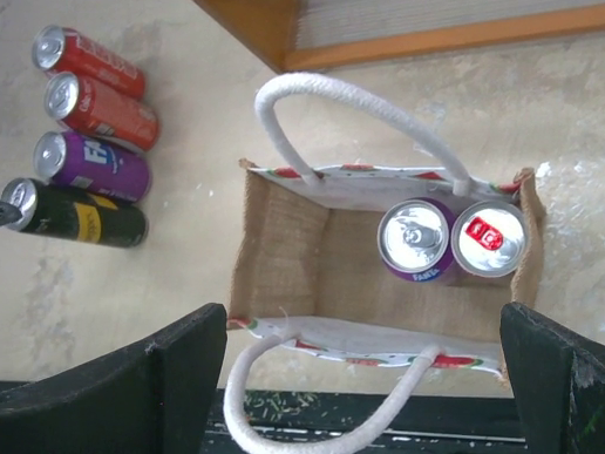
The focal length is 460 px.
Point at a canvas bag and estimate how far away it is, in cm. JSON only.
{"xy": [315, 291], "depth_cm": 47.4}
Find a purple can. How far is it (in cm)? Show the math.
Pixel: (68, 157)
Endpoints: (87, 190), (98, 141)
Apparent size = √((98 − 87)² + (190 − 141)²) = 50 px
True size ≈ 5.7 cm
Depth = focal length × true size ÷ apparent size = 460 × 5.7 ÷ 50 = 52.4 cm
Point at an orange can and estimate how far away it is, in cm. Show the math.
Pixel: (86, 104)
Endpoints: (90, 135), (113, 89)
Apparent size = √((113 − 90)² + (135 − 89)²) = 51 px
True size ≈ 5.9 cm
Depth = focal length × true size ÷ apparent size = 460 × 5.9 ÷ 51 = 53.2 cm
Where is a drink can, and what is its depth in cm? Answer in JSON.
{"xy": [60, 48], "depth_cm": 50.4}
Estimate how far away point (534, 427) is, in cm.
12.1
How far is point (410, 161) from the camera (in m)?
0.468
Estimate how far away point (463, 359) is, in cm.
29.8
